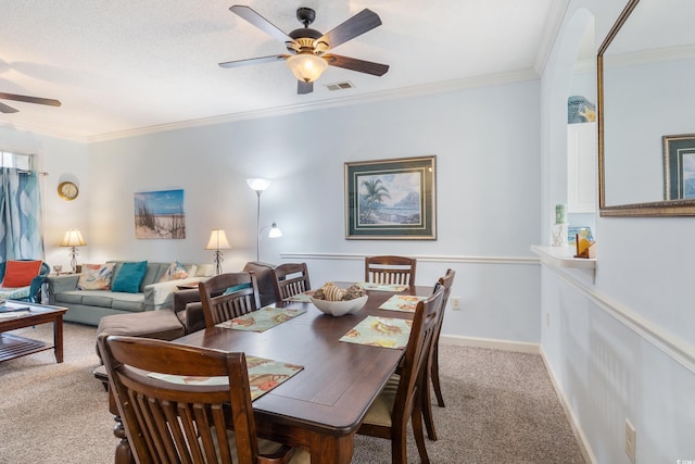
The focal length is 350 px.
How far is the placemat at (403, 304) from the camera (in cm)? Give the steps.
Endpoints: (379, 308), (427, 297)
True size ≈ 29.5 cm
Apparent size = √((427 - 379)² + (308 - 297)²) = 49 px
Distance = focal length · true size / apparent size = 350 · 29.5 / 49 = 210.7 cm
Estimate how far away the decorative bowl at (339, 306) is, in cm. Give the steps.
Endpoints: (310, 300), (368, 298)
True size ≈ 30.1 cm
Apparent size = √((368 - 310)² + (300 - 298)²) = 58 px
Distance = focal length · true size / apparent size = 350 · 30.1 / 58 = 181.6 cm
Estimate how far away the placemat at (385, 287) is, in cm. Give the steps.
Endpoints: (356, 284), (408, 286)
True size ≈ 38.0 cm
Apparent size = √((408 - 356)² + (286 - 284)²) = 52 px
Distance = focal length · true size / apparent size = 350 · 38.0 / 52 = 255.8 cm
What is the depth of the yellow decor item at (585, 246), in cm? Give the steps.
Endpoints: (587, 234), (587, 258)
True size ≈ 12.3 cm
Apparent size = 258 - 234 = 24 px
Distance = focal length · true size / apparent size = 350 · 12.3 / 24 = 179.4 cm
